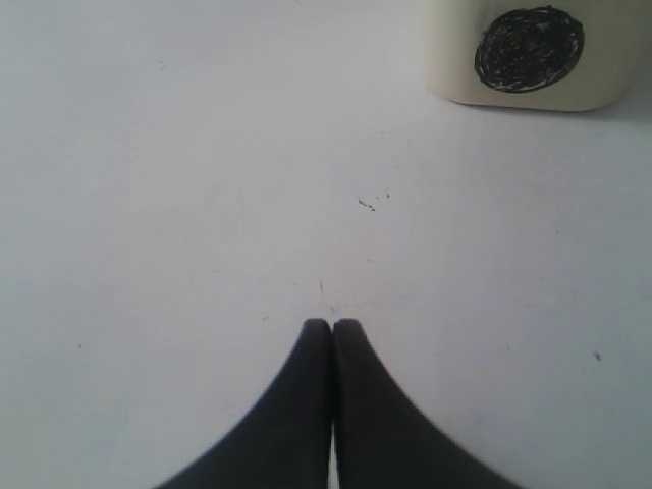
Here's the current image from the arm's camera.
I need to know which is nearer the camera, pixel x=609, y=287 or pixel x=49, y=139.
pixel x=609, y=287

distance from pixel x=607, y=219 to pixel x=49, y=139, in cm? Leave out the unit.
39.2

What is the distance between the camera and pixel x=335, y=260, in cm? Leave out the unit.
28.7

Estimate the distance between the camera and pixel x=294, y=226. (Unit: cm) Leave out the unit.
30.8

I'd like to know the distance between pixel x=51, y=434 and pixel x=17, y=318. (Unit: cm) Leave out the unit.
7.4

Order pixel x=51, y=434 and pixel x=17, y=318 by distance to the camera: which is closest?
pixel x=51, y=434

Find the depth of pixel x=607, y=219. (Unit: cm) Leave out the unit.
30.1

Kindly provide the distance between pixel x=335, y=260 and pixel x=609, y=287. (Unit: cm) Leave out the unit.
14.5

